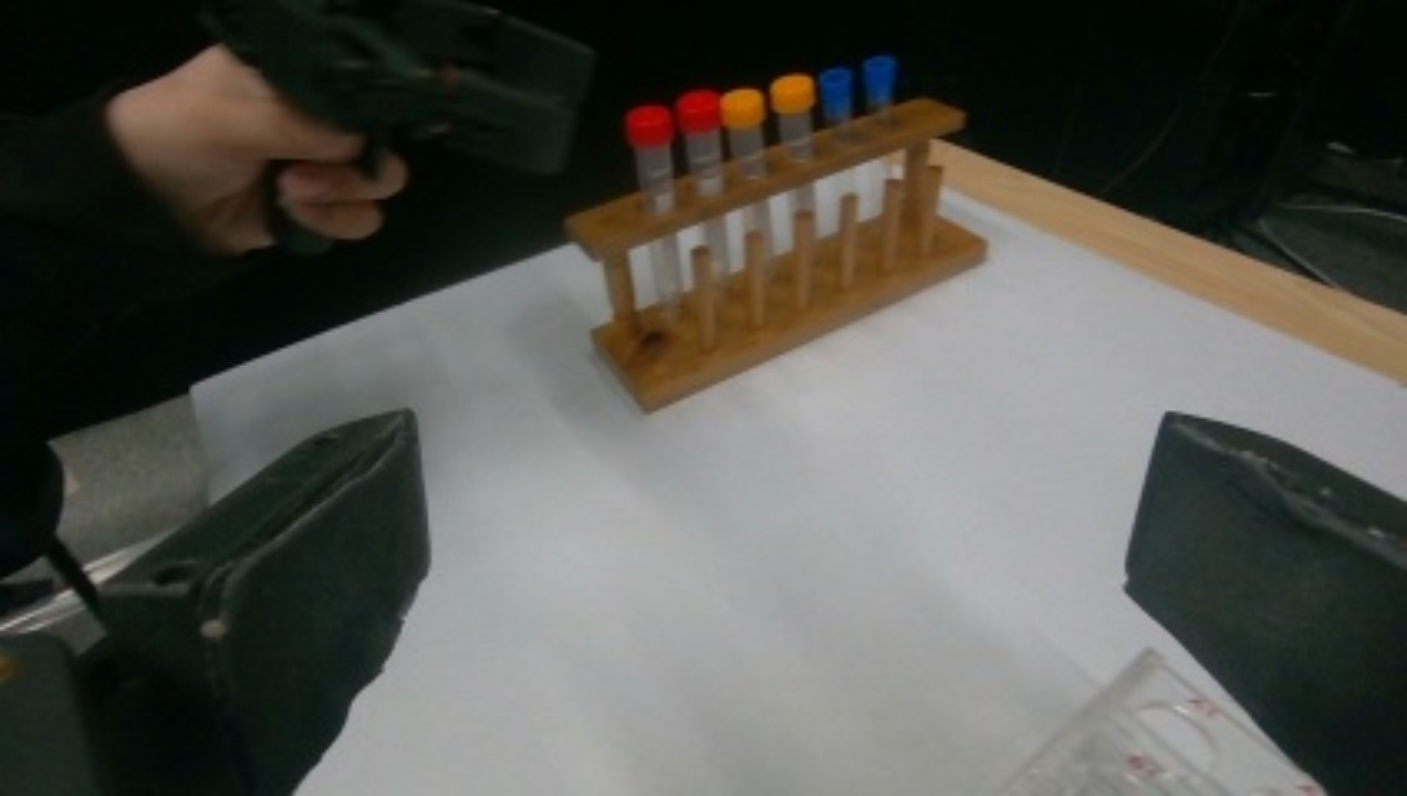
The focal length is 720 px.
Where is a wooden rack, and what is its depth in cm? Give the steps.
Pixel: (798, 290)
Opposite edges: (615, 311), (936, 203)
Apparent span = sqrt((936 - 615)^2 + (311 - 203)^2) = 339 px
Actual span ≈ 19.3 cm
Depth = focal length * actual span / apparent span = 720 * 19.3 / 339 = 41.0 cm
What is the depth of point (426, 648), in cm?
28.0
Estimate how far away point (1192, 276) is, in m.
0.45
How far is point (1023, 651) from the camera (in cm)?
25.9
